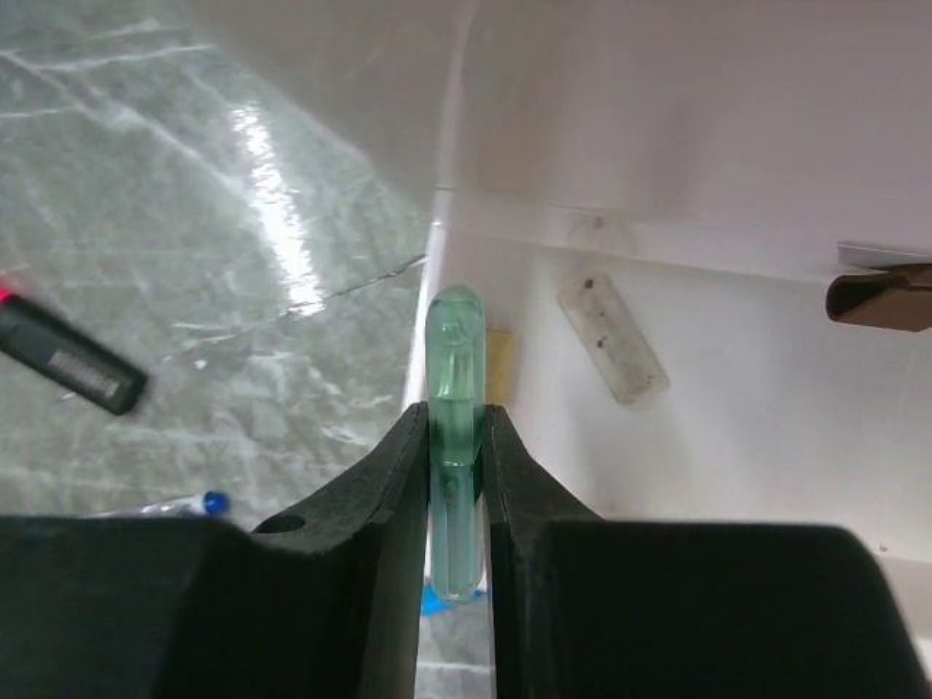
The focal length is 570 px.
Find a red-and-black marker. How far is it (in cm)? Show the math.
Position in the image: (37, 338)
Edge pixels: (50, 377), (76, 330)
Size in pixels = sqrt((76 - 50)^2 + (377 - 330)^2) = 54 px
True size: about 2.4 cm
Depth = focal length * true size / size in pixels = 570 * 2.4 / 54 = 25.3 cm
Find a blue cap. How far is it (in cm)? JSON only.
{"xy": [214, 501], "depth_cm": 27.1}
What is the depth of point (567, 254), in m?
0.256
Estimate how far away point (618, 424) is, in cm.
26.0
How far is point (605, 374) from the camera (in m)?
0.258
